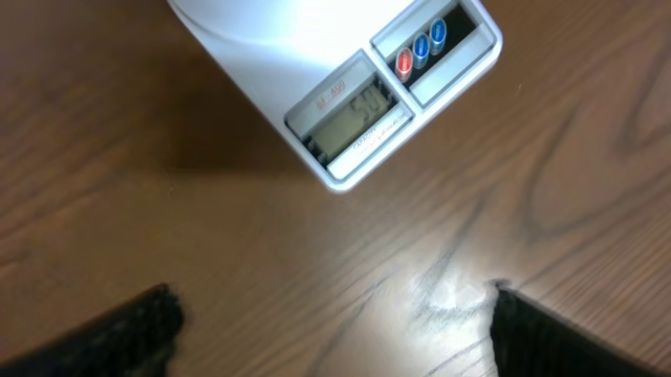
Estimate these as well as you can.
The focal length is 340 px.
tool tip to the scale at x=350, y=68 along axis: 15.6 cm.
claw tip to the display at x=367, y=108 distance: 15.2 cm.
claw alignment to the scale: Right: 0.8 cm, then up: 4.6 cm.
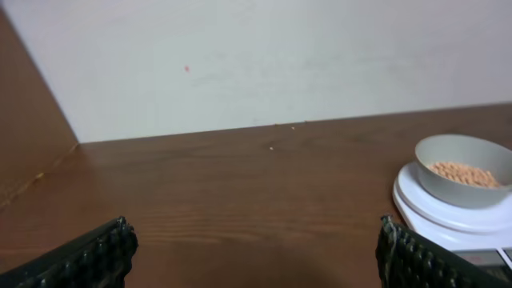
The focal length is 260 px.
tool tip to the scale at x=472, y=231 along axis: 15.8 cm.
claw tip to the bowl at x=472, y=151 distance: 41.5 cm.
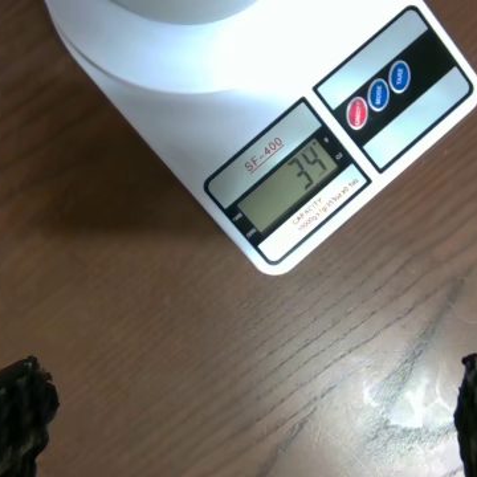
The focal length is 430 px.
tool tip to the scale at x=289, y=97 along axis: 15.1 cm.
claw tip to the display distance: 13.8 cm.
